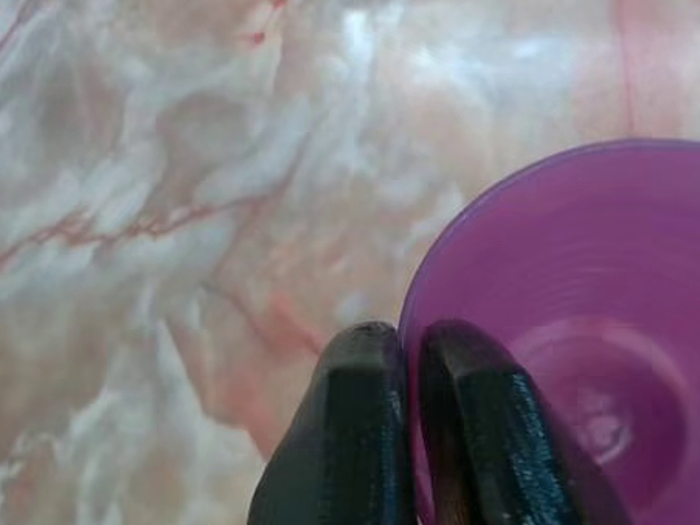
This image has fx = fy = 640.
Question: Locate the cup with one point. It may not be in the frame, in which case answer "None".
Answer: (634, 412)

